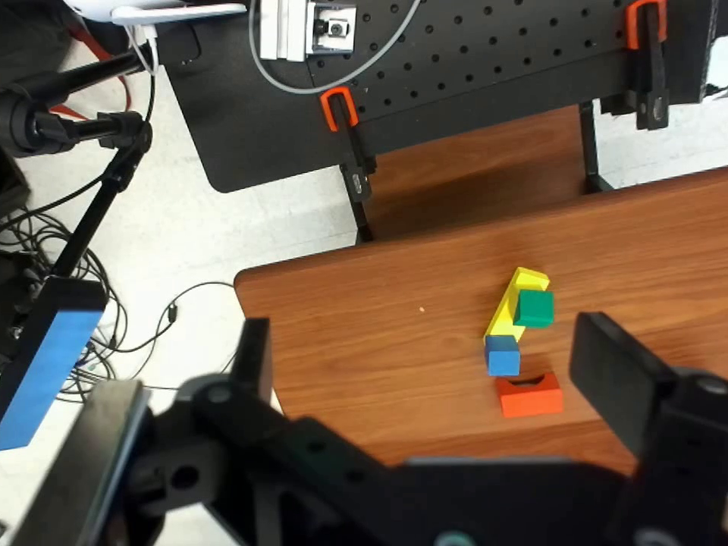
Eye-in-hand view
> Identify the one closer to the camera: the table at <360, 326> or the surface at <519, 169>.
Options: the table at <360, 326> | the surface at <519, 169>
the table at <360, 326>
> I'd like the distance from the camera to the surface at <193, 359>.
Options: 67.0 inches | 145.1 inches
67.0 inches
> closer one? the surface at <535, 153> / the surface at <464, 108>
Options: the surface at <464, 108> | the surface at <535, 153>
the surface at <464, 108>
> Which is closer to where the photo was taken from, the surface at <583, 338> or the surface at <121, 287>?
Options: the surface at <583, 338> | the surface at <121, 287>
the surface at <583, 338>
